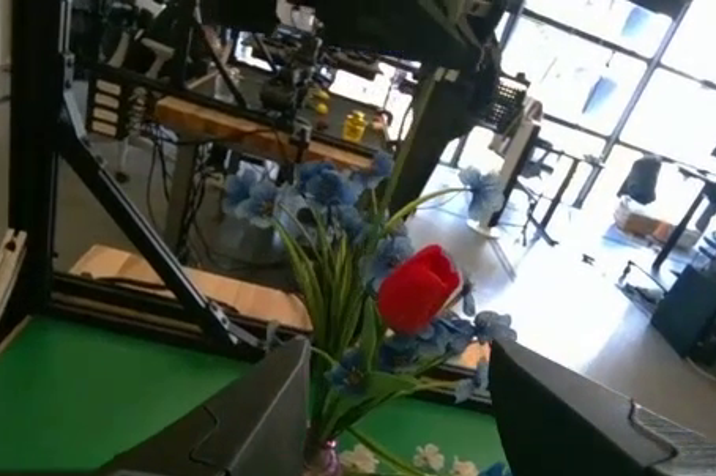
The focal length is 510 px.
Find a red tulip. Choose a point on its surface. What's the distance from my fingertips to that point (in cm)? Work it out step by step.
Where the fingertips would meet: at (413, 365), depth ≈ 10.9 cm
Red tulip: at (420, 284), depth ≈ 24.2 cm
Ahead = object depth - fingertip depth = 24.2 - 10.9 = 13.3 cm
Right of the fingertips ≈ 1.6 cm
Down from the fingertips ≈ -1.6 cm
Straight-line distance = sqrt(ahead^2 + right^2 + down^2) = sqrt(13.3^2 + 1.6^2 + (-1.6)^2) = 13.5 cm
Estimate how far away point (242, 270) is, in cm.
230.0
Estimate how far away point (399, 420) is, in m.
0.632
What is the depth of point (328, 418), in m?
0.360
